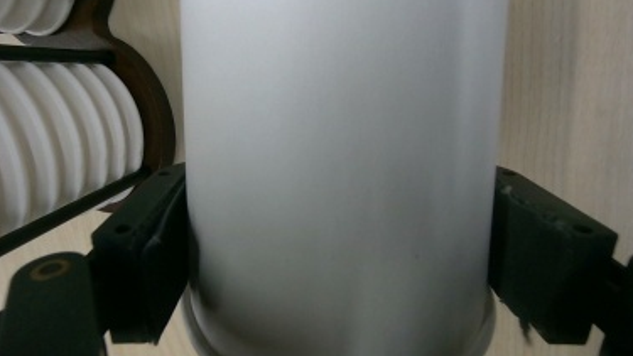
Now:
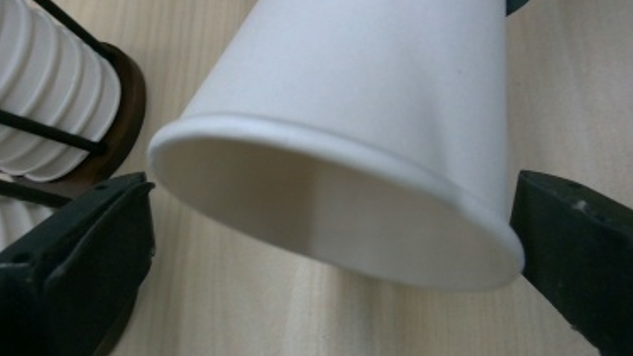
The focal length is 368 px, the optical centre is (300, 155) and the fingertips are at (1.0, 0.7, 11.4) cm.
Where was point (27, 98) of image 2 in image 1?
out of view
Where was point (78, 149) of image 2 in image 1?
out of view
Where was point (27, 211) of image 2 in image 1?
[41, 71]
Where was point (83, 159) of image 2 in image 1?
[72, 3]
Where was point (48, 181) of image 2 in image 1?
[49, 34]
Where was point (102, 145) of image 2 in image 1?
out of view
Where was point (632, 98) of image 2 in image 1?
out of view
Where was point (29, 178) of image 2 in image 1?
[31, 33]
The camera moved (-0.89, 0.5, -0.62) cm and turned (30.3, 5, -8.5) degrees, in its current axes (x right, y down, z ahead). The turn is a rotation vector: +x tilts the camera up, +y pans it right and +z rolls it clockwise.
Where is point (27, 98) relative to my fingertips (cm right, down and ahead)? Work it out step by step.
Same point in image 1: out of view, so can't triangulate
Estimated depth ≈ 17.1 cm
Right of the camera = (x − centre x) × depth / focal length = (27 − 300) × 17.1 / 368 = -12.7 cm
Down from the camera = (y − centre y) × depth / focal length = (98 − 155) × 17.1 / 368 = -2.6 cm
Offset = (right, down, depth) − fingertips = (-12.7, -2.6, 17.1) − (1.0, 0.7, 11.4) = (-13.7, -3.3, 5.7) cm
Would closing now pinch that exact spot? no
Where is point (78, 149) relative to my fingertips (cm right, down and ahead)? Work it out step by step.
Same point in image 1: out of view, so can't triangulate
Estimated depth ≈ 19.8 cm
Right of the camera ≈ -12.1 cm
Down from the camera ≈ -0.4 cm
Offset = (right, down, depth) − fingertips = (-12.1, -0.4, 19.8) − (1.0, 0.7, 11.4) = (-13.1, -1.1, 8.4) cm
Would closing now pinch that exact spot? no
